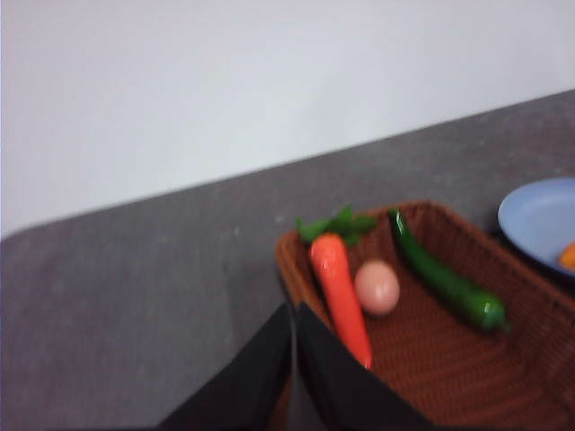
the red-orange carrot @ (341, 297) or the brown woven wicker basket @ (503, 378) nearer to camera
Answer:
the brown woven wicker basket
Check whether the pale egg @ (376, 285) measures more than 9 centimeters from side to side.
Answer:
no
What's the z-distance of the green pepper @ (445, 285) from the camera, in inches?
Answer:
approx. 15.1 inches
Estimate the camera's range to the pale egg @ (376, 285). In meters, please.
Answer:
approx. 0.380 meters
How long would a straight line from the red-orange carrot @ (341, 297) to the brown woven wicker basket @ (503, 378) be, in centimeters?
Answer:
approx. 14.1 centimeters
